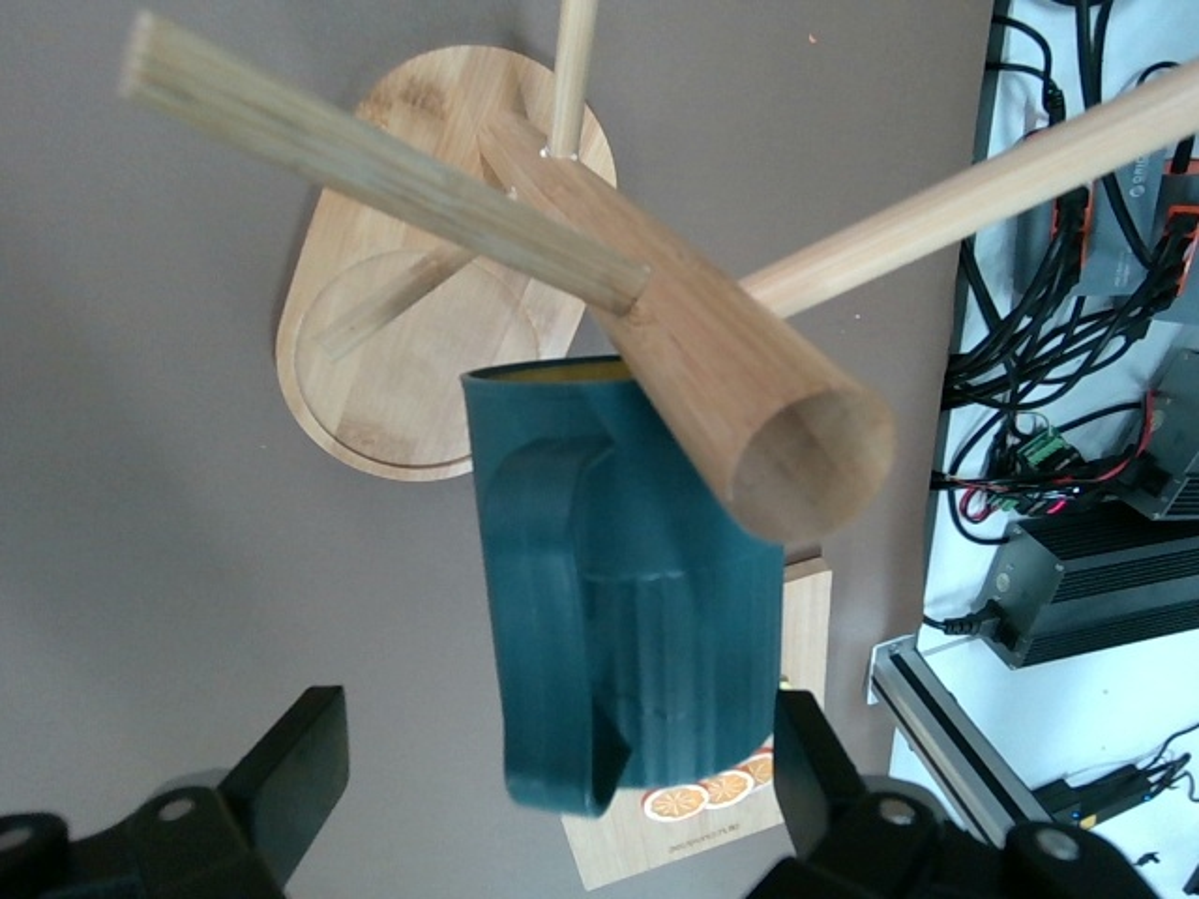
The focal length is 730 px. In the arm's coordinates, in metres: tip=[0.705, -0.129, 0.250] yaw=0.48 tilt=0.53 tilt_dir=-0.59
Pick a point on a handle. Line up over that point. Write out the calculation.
Handle: at (564, 750)
Going straight down, the gripper lands at: (559, 732)
Error right in the image ≈ -0.002 m
Error up in the image ≈ 0.016 m (as if seen from straight overhead; perspective puts the point's pixel below the landing spot)
Image right, in the arm's axes = (cos(yaw), sin(yaw)) = (cos(0.48), sin(0.48)) = (0.887, 0.462)
Image up, in the arm's axes = (-sin(yaw), cos(yaw)) = (-0.462, 0.887)
Move = error right × image right + error up × image up = -0.002 × (0.887, 0.462) + 0.016 × (-0.462, 0.887) = (-0.009, 0.013) m
New position = tip + move = (0.705, -0.129) + (-0.009, 0.013) = (0.696, -0.116) m
Distance to move = √((-0.009)² + 0.013²) = 0.016 m
Already lined up (within 0.02 m)? 0.016 < 0.02, so yes
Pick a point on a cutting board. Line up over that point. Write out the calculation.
Cutting board: at (381, 407)
Going straight down, the gripper lands at: (559, 732)
Error right in the image ≈ -0.039 m
Error up in the image ≈ -0.032 m (as if seen from straight overhead; perspective puts the point's pixel above the landing spot)
Image right, in the arm's axes = (cos(yaw), sin(yaw)) = (cos(0.48), sin(0.48)) = (0.887, 0.462)
Image up, in the arm's axes = (-sin(yaw), cos(yaw)) = (-0.462, 0.887)
Move = error right × image right + error up × image up = -0.039 × (0.887, 0.462) + (-0.032) × (-0.462, 0.887) = (-0.020, -0.046) m
New position = tip + move = (0.705, -0.129) + (-0.020, -0.046) = (0.685, -0.175) m
Distance to move = √((-0.020)² + (-0.046)²) = 0.050 m
Already lined up (within 0.02 m)? 0.050 ≥ 0.02, so no
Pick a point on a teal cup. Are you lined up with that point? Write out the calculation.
Teal cup: at (634, 600)
Going straight down, the gripper lands at: (559, 732)
Error right in the image ≈ 0.016 m
Error up in the image ≈ 0.040 m
Image right, in the arm's axes = (cos(yaw), sin(yaw)) = (cos(0.48), sin(0.48)) = (0.887, 0.462)
Image up, in the arm's axes = (-sin(yaw), cos(yaw)) = (-0.462, 0.887)
Move = error right × image right + error up × image up = 0.016 × (0.887, 0.462) + 0.040 × (-0.462, 0.887) = (-0.004, 0.043) m
New position = tip + move = (0.705, -0.129) + (-0.004, 0.043) = (0.701, -0.086) m
Distance to move = √((-0.004)² + 0.043²) = 0.043 m
Lined up (within 0.02 m)? 0.043 ≥ 0.02, so no
